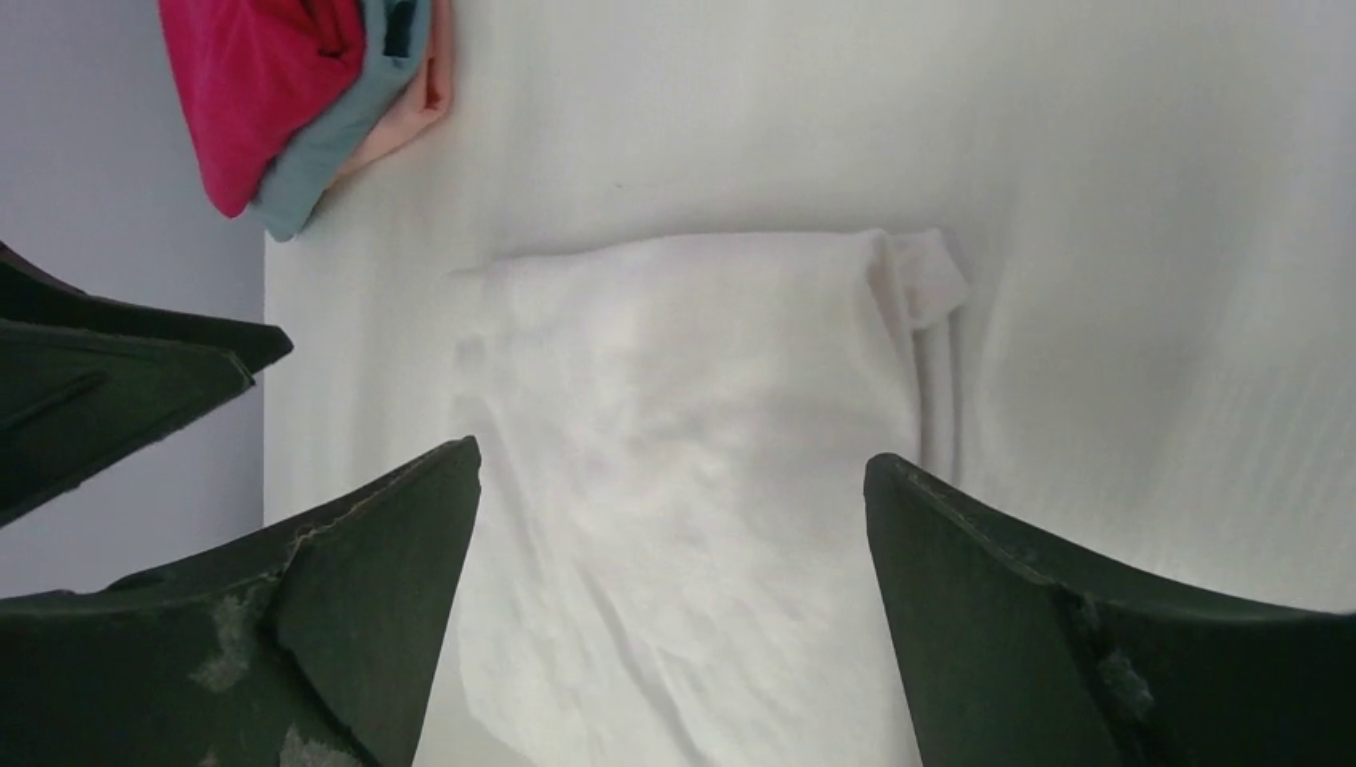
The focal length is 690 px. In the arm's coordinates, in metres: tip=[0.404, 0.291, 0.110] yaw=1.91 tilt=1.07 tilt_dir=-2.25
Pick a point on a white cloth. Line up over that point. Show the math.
White cloth: pixel (689, 366)
Spot straight below the gripper: (841, 437)
Gap right in the image ≈ -0.049 m
Gap up in the image ≈ 0.020 m
Image right, in the arm's axes = (cos(yaw), sin(yaw)) = (cos(1.91), sin(1.91)) = (-0.333, 0.943)
Image up, in the arm's axes = (-sin(yaw), cos(yaw)) = (-0.943, -0.333)
Move = gap right · image right + gap up · image up = -0.049 · (-0.333, 0.943) + 0.020 · (-0.943, -0.333) = (-0.003, -0.053) m
New position = tip + move = (0.404, 0.291) + (-0.003, -0.053) = (0.401, 0.238) m
Distance to move = √((-0.003)² + (-0.053)²) = 0.053 m
Lined up before the move (within 0.02 m)? 0.053 ≥ 0.02, so no
